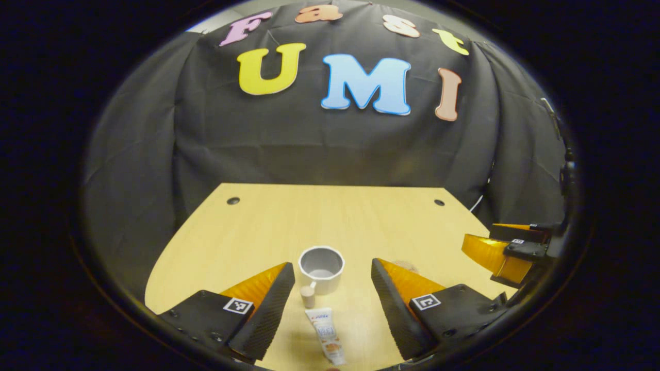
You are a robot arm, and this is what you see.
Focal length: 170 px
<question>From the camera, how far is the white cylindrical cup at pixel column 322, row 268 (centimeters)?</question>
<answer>The white cylindrical cup at pixel column 322, row 268 sits about 32.6 centimeters away.</answer>
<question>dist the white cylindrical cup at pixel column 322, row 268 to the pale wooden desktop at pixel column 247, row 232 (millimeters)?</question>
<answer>~254 millimeters</answer>
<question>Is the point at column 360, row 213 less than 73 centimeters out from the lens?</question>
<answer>Yes</answer>
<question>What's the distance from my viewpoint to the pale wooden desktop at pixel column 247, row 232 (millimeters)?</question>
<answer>426 millimeters or so.</answer>
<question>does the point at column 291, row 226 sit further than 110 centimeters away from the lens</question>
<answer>No</answer>
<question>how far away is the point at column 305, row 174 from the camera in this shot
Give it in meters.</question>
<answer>It's 0.776 meters away.</answer>
